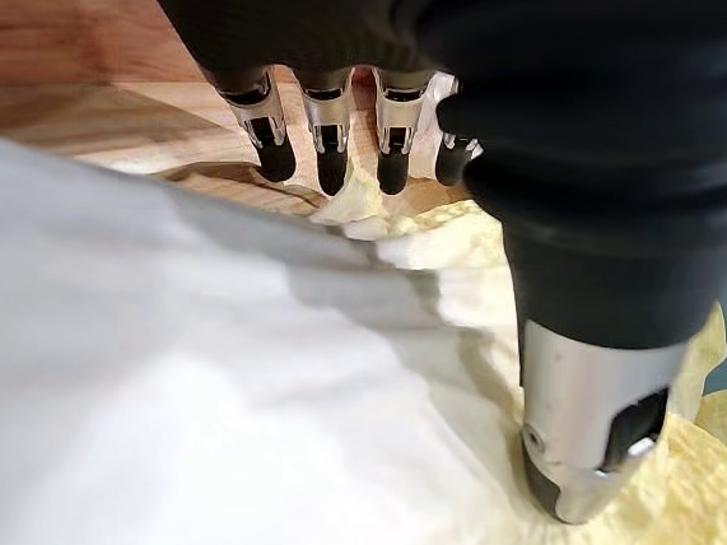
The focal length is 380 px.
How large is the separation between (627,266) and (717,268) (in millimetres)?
14

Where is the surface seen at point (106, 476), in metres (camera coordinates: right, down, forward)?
(-0.067, 0.053, 0.101)

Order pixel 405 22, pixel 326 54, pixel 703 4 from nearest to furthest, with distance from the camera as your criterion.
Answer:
pixel 703 4 → pixel 405 22 → pixel 326 54

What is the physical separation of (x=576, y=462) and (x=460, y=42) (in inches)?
3.60

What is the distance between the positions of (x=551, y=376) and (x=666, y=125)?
0.054 m

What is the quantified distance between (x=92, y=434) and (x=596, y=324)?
0.418 feet

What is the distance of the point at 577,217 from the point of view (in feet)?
0.192

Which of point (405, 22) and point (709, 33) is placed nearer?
point (709, 33)

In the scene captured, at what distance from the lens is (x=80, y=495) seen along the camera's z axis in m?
0.098

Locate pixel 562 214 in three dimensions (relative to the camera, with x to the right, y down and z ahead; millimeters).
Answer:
(31, -9, 60)

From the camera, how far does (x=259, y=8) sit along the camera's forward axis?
0.238 ft

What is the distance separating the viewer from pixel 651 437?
8.2 cm

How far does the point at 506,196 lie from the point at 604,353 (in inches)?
1.43

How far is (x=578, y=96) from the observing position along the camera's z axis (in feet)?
0.165

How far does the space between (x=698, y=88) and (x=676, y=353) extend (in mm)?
49

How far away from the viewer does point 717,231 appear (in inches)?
2.08

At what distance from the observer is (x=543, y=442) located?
0.302 ft

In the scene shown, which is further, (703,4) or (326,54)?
(326,54)

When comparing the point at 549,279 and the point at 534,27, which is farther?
the point at 549,279

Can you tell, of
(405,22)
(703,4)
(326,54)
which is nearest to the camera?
(703,4)

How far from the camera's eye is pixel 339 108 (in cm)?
15.2

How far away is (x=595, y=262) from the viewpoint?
6.3cm

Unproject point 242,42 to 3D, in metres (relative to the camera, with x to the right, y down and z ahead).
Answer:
(-0.026, -0.049, 0.084)
